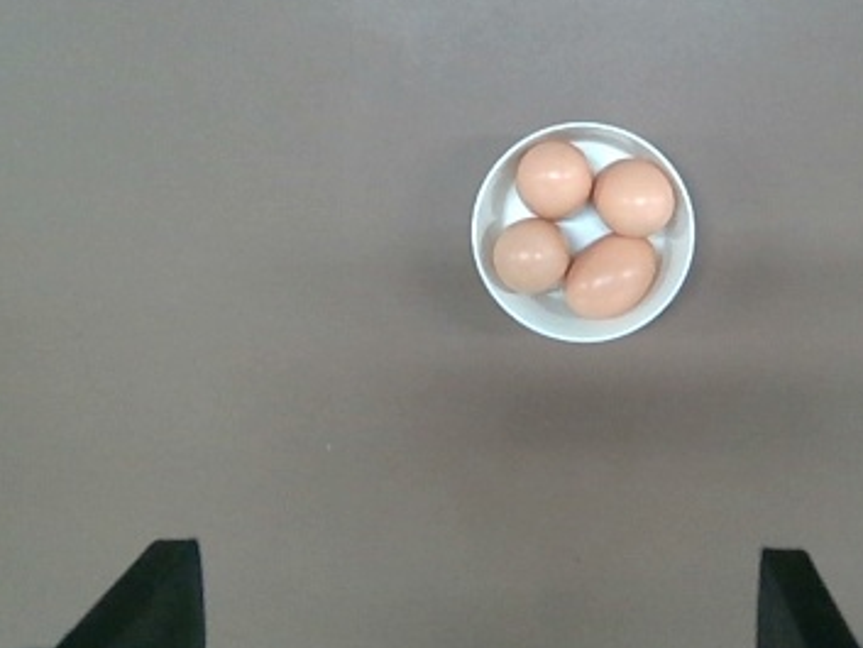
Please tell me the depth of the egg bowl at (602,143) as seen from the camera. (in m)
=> 0.522 meters
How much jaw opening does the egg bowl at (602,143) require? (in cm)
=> 12.0 centimeters
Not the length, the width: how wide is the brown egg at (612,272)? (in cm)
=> 4.6 centimeters
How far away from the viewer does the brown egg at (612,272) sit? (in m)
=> 0.504 meters
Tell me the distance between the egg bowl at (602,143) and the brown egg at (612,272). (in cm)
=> 7.3 centimeters
